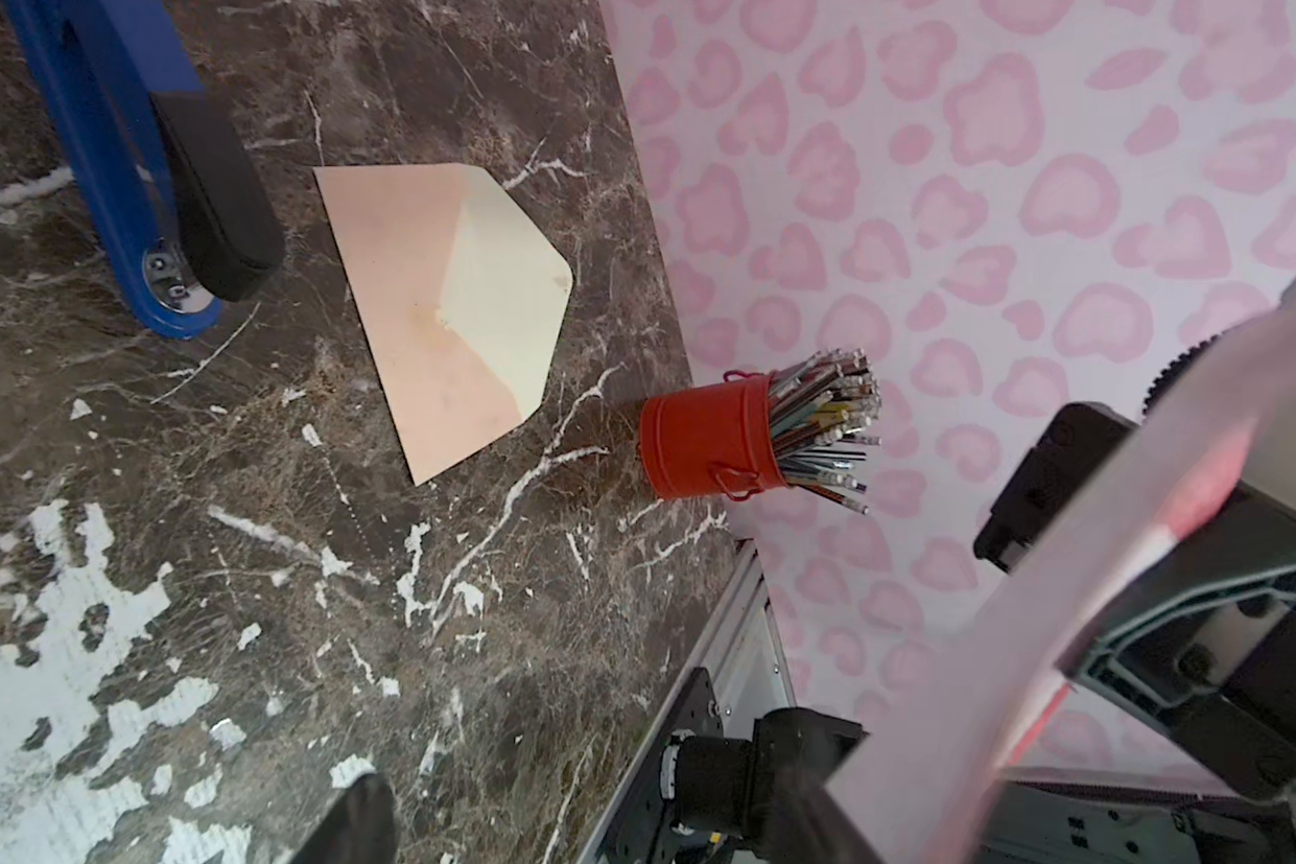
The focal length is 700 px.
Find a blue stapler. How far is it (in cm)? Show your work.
Pixel: (192, 237)
Endpoints: (53, 121), (187, 57)
Size in the image = √((187 - 53)² + (121 - 57)²) = 148 px
Physical size ≈ 5.5 cm
Distance = focal length × physical size / size in the image = 700 × 5.5 / 148 = 26.0 cm
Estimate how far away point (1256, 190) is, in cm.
55.5
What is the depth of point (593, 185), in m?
0.611
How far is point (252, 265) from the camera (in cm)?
24.9
